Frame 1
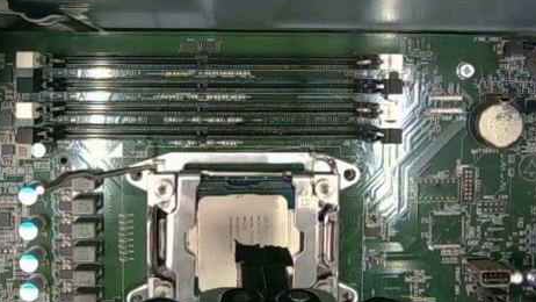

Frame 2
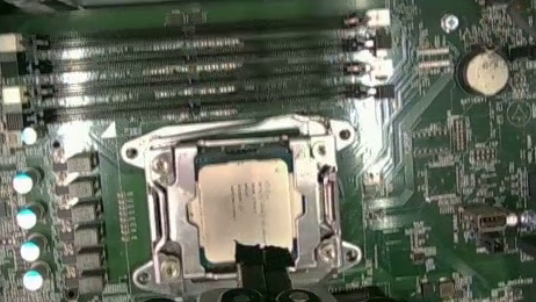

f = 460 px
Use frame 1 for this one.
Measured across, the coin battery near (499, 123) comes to 0.024 m.
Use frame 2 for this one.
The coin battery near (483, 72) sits 0.208 m from the camera.
